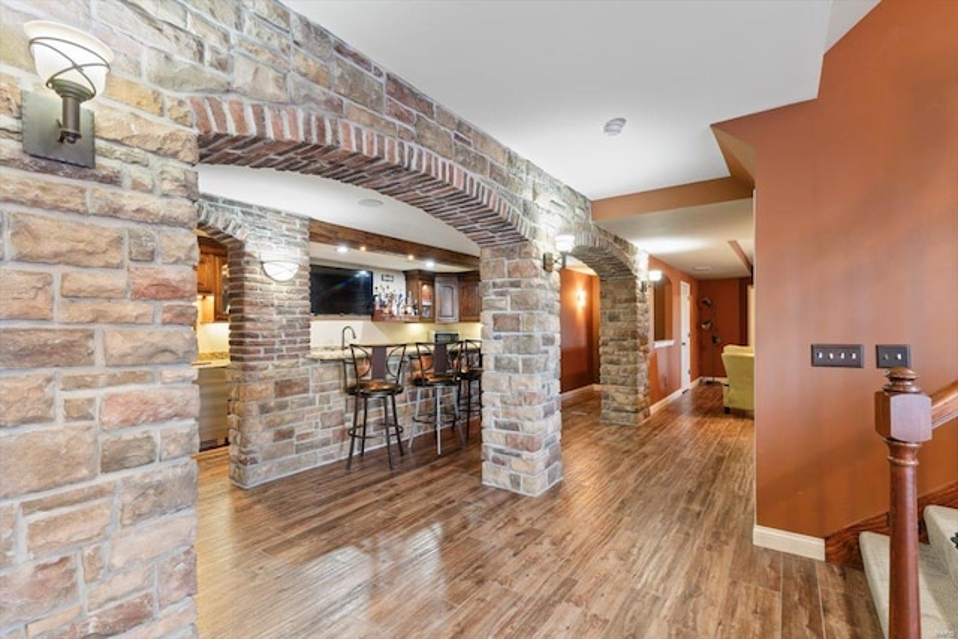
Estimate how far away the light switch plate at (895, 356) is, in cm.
224.8
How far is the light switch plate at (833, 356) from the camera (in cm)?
237.5
